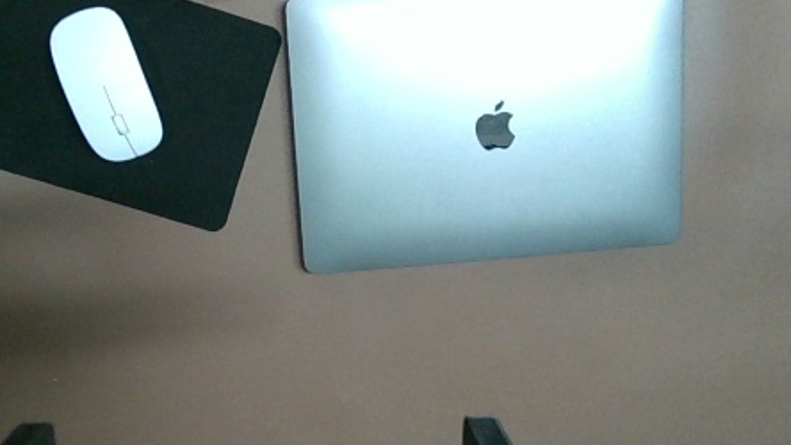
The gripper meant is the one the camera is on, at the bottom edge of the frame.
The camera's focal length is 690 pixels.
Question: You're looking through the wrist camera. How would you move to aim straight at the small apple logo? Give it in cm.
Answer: Right: 15.1 cm / up: 6.4 cm

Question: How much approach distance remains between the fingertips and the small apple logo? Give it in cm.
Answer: 37.0 cm

